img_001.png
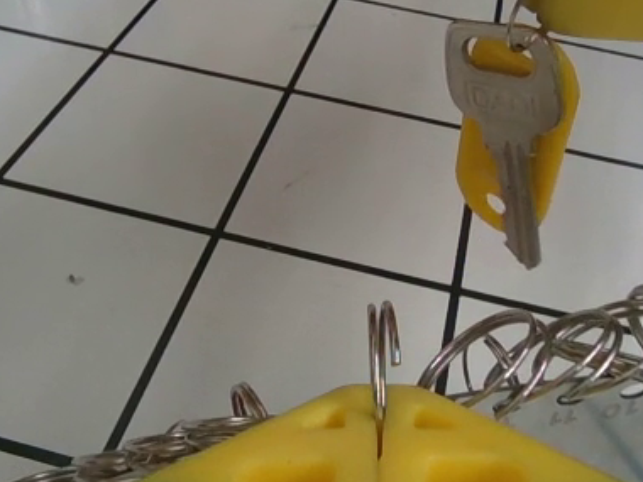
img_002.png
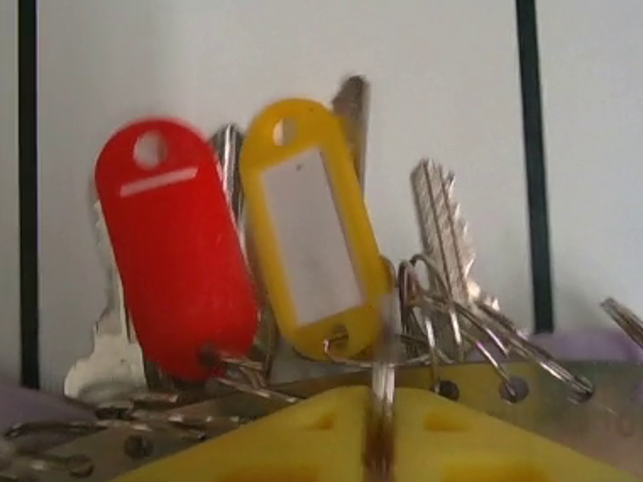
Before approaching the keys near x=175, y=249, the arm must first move 1.5in left and 0.2in up.
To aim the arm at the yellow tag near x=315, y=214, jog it 0.5in left and 0.4in up.
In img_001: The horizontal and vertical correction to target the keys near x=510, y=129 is 0.9in right and 1.1in up.
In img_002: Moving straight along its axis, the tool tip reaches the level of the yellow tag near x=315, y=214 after 1.7in.
